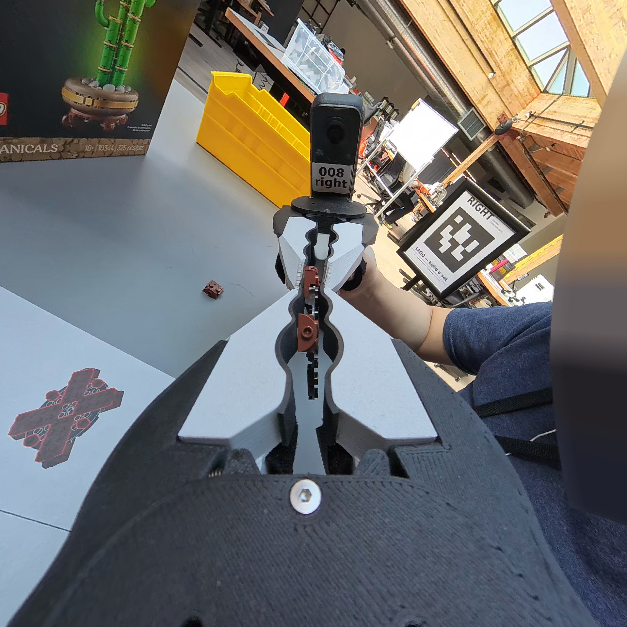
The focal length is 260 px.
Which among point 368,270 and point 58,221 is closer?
point 58,221

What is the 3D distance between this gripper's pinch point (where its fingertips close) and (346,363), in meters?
0.075

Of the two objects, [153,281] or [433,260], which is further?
[433,260]

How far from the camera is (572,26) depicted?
294.4cm

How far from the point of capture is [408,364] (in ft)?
0.278

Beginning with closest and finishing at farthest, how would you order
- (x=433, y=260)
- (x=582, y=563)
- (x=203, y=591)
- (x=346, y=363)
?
(x=203, y=591) → (x=346, y=363) → (x=582, y=563) → (x=433, y=260)

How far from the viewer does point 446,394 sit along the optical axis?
7.5cm

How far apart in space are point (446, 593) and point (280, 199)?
0.532 metres

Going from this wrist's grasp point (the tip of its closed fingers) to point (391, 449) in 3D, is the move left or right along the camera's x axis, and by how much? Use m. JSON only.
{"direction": "right", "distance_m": 0.019}

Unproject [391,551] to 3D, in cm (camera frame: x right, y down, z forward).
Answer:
(1.3, 3.9, 4.3)

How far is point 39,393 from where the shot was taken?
0.153 m

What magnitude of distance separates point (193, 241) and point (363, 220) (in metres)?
0.199

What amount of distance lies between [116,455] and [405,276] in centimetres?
372.2

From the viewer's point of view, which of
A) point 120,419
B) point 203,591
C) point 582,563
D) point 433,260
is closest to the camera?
point 203,591

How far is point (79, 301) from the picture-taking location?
19.4 centimetres

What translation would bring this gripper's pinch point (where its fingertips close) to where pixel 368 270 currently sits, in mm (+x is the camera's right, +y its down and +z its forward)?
(69, -39, 174)

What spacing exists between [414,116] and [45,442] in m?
4.678

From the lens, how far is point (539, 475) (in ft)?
0.833

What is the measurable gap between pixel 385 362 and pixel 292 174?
461mm

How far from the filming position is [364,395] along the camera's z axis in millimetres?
75

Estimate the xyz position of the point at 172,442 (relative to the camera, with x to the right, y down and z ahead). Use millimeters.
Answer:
(-34, 31, 64)

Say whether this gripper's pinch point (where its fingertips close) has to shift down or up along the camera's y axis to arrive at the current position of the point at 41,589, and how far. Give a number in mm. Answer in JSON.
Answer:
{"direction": "down", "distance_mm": 59}

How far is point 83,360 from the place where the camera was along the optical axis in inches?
6.91

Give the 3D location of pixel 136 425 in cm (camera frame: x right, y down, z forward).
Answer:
(-4.6, 2.9, 6.8)

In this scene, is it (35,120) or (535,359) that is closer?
(35,120)

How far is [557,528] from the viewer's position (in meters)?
0.224

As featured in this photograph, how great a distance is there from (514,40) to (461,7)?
1.177 metres
